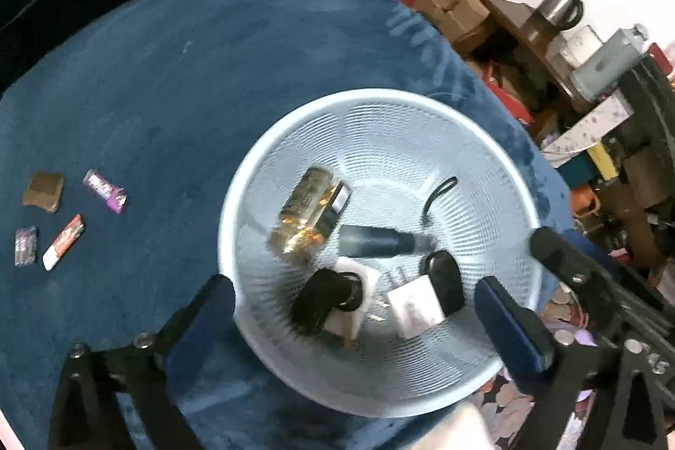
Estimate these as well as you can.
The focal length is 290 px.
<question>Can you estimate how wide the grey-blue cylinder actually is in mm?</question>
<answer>27 mm.</answer>
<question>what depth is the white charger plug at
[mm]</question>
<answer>228 mm.</answer>
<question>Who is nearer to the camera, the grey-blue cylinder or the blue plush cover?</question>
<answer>The grey-blue cylinder.</answer>
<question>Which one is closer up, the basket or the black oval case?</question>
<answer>The basket.</answer>
